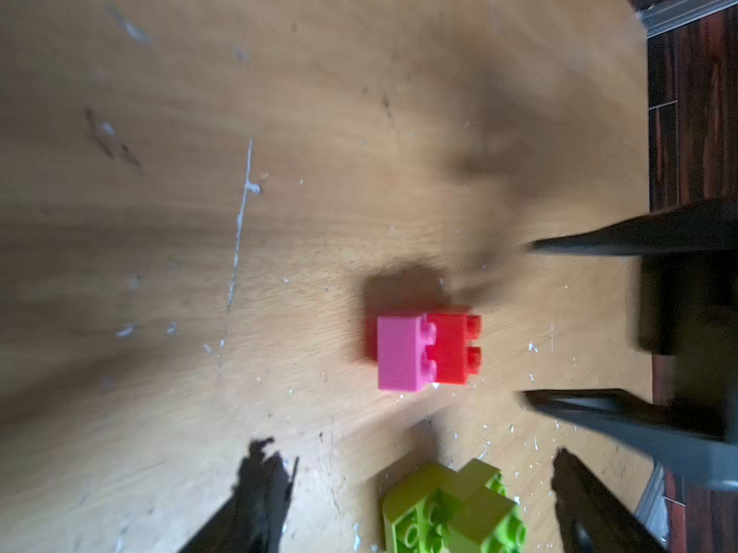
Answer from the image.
**Question:** Shift the hand to face the lime green lego brick @ (x=487, y=528): how much over and up or down? No need to be exact.
**Answer:** right by 3 centimetres, down by 8 centimetres

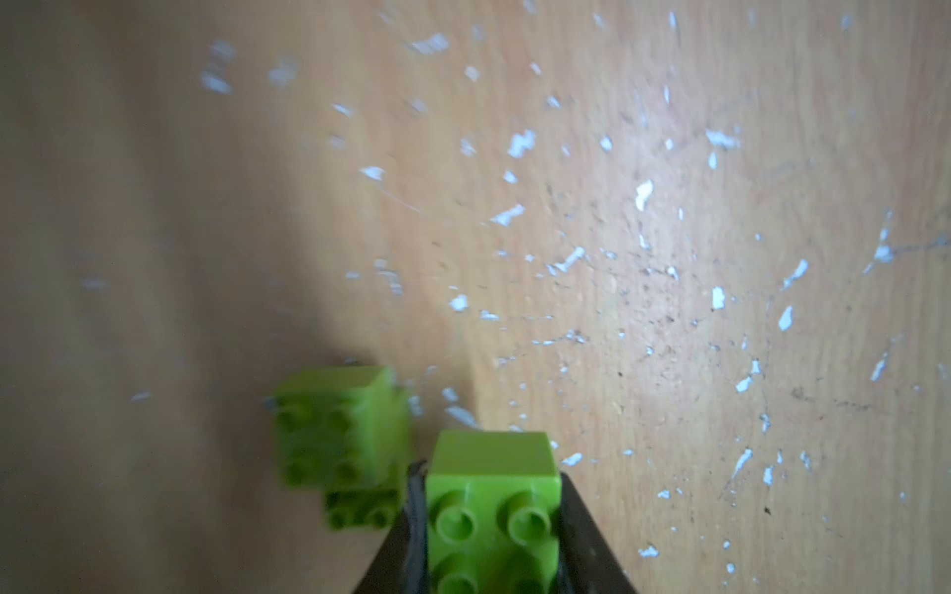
**Question:** Shift the hand to face the lime green studded plastic brick @ (x=493, y=479): how much over and up or down? No need to be exact.
**Answer:** right by 0 centimetres, up by 2 centimetres

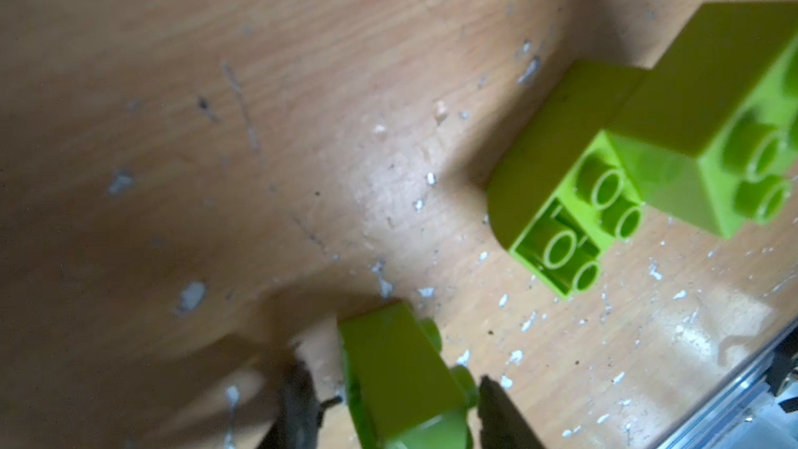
**Question:** Shift the hand to face the lime green lego brick @ (x=727, y=111): how much over and up or down? No need to be exact.
**Answer:** right by 6 centimetres, up by 7 centimetres

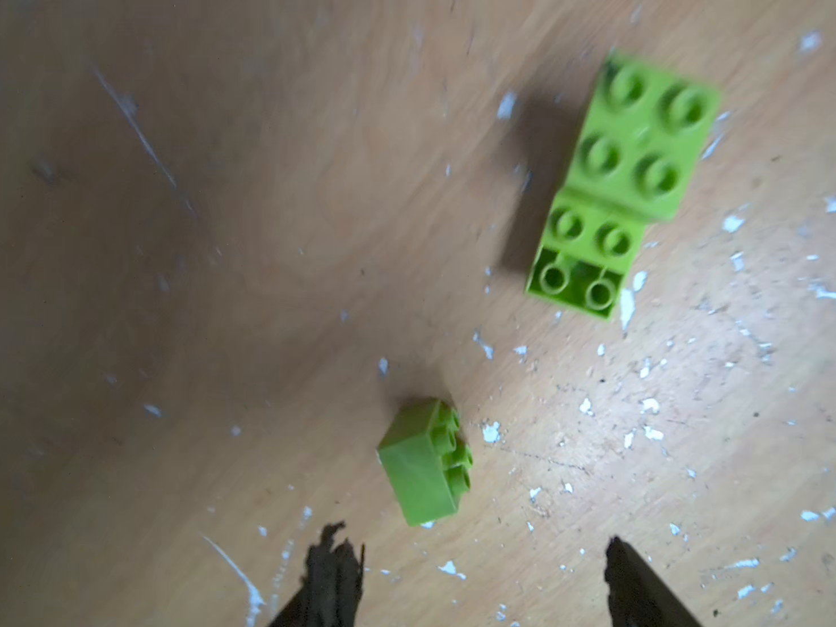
**Question:** Shift the hand to face the lime green lego brick @ (x=652, y=112): how much over and up or down? No need to be exact.
**Answer:** right by 5 centimetres, up by 9 centimetres

